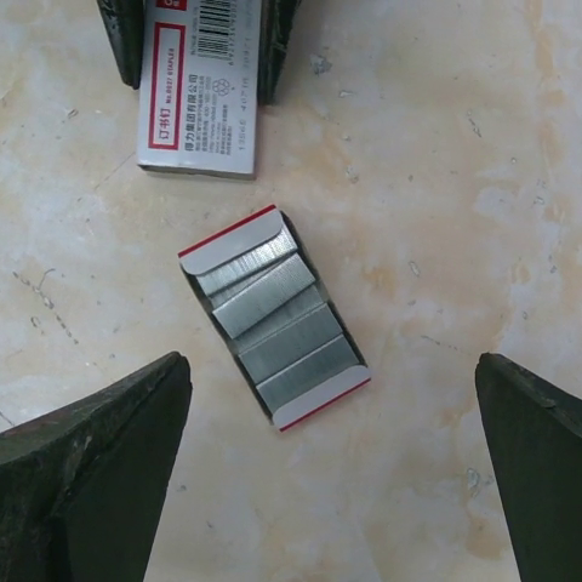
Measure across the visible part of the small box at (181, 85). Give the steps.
True span ≈ 3.9 cm
Edge pixels: (141, 84), (256, 89)
Span in the image = √((256 − 141)² + (89 − 84)²) = 115 px
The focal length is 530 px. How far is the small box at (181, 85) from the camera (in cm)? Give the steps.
Depth = focal length × true span / span in the image = 530 × 3.9 / 115 = 18.0 cm
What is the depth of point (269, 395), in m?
0.18
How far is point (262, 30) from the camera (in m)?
0.18
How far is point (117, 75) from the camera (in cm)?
18.5
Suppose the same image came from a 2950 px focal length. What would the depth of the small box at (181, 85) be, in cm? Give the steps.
Depth = focal length × true span / span in the image = 2950 × 3.9 / 115 = 100.0 cm
